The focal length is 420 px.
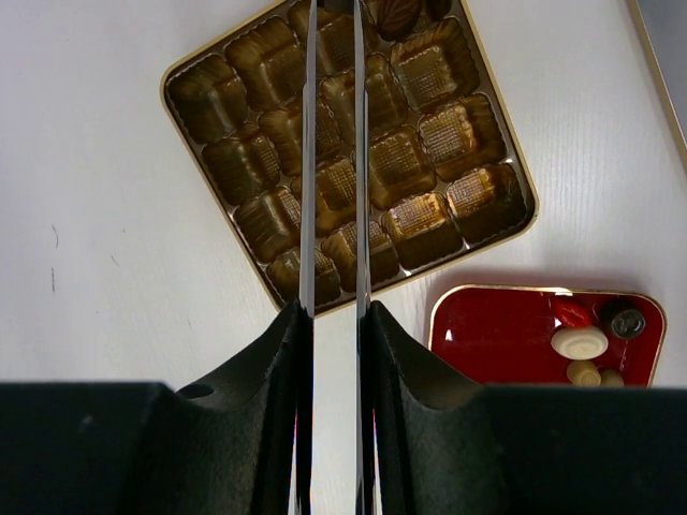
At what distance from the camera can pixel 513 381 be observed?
0.34 meters

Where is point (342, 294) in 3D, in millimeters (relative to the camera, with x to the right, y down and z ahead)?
(-1, 23, 284)

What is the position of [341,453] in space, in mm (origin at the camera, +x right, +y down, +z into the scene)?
(-2, 180, 389)

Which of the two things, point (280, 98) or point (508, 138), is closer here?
point (508, 138)

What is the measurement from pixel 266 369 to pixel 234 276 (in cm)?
27.1

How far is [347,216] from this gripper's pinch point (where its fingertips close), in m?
0.15

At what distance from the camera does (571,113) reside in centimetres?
28.1

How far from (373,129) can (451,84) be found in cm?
5.8

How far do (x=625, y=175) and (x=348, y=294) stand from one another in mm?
209

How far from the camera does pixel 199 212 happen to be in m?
0.33

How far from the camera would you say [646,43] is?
26.1 cm

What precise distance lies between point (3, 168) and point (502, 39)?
15.45 inches

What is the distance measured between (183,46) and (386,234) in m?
0.20

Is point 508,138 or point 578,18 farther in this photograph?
point 578,18

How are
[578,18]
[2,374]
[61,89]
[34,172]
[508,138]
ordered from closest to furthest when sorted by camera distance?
[508,138]
[578,18]
[61,89]
[34,172]
[2,374]

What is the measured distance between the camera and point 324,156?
28.8cm

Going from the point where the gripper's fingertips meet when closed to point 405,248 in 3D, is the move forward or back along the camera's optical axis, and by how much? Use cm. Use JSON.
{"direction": "forward", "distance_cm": 13.3}

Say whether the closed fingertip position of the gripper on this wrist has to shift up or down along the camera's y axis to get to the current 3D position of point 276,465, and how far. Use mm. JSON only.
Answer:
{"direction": "down", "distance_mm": 20}

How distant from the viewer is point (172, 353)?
37.6 centimetres

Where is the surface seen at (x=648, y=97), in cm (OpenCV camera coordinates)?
(19.9, -10.7, 27.3)

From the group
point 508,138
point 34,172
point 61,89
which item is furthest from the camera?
point 34,172

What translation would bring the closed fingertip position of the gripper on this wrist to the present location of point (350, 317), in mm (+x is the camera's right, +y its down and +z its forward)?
(8, 28, 196)

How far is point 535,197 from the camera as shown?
24.4 cm

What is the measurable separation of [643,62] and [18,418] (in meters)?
0.35

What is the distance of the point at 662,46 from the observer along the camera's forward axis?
262 millimetres

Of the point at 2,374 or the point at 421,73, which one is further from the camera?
the point at 2,374

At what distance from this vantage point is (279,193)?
11.10 inches
